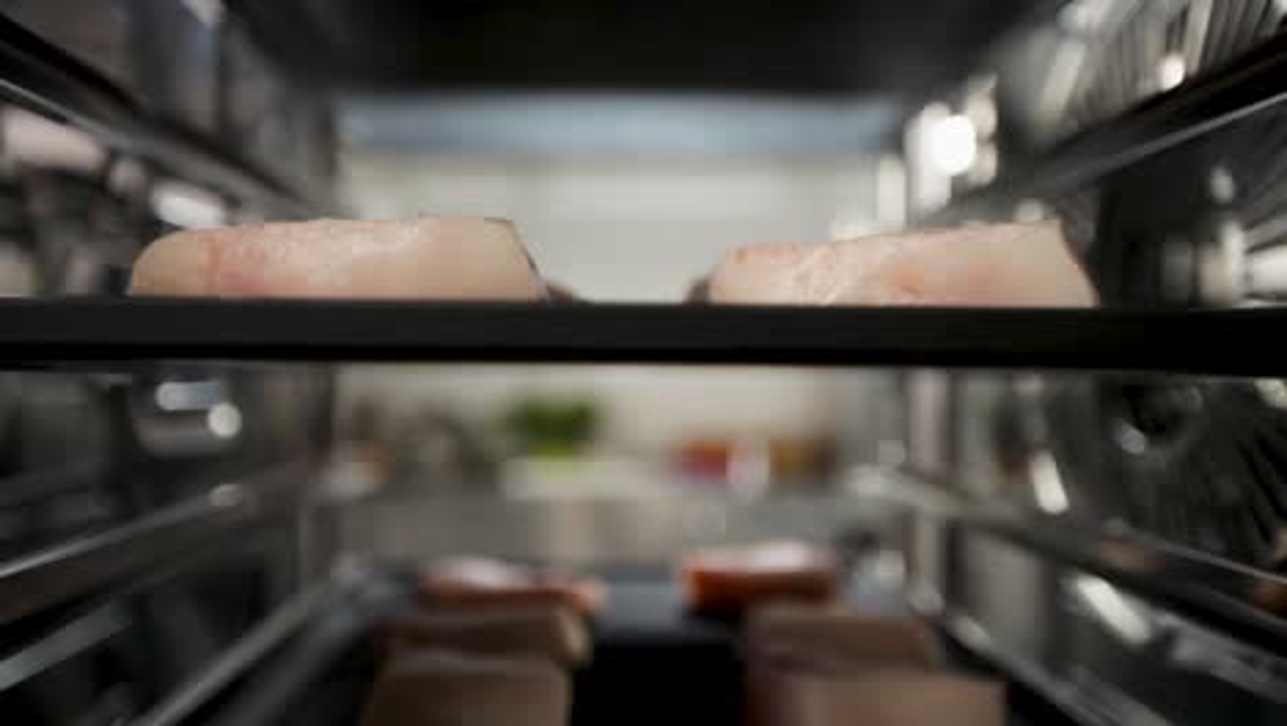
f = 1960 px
[request] Estimate the camera's range to the spot at pixel (94, 460). A rough figure will do. Reply in plain English.
[reply] From the viewpoint of this photo, the spot at pixel (94, 460) is 2.6 meters away.
[request] Estimate the distance from the camera to the green plant in background. A rough figure will do. Reply in plain English.
[reply] Seen from the camera, the green plant in background lies at a depth of 4.6 meters.
[request] What's the z-distance of the spot at pixel (204, 422) from the camera? A rough figure will do. Reply in plain English.
[reply] The range from the camera to the spot at pixel (204, 422) is 2.6 meters.
[request] What's the camera's distance to the spot at pixel (468, 185)? A rough figure will do. Reply in plain English.
[reply] Judging by eye, the spot at pixel (468, 185) is 4.6 meters from the camera.
[request] what's the real distance the spot at pixel (94, 460) to the green plant in background at (551, 424)
A rough figure will do. Reply in plain English.
[reply] The direct distance between the spot at pixel (94, 460) and the green plant in background at (551, 424) works out to 2.1 meters.
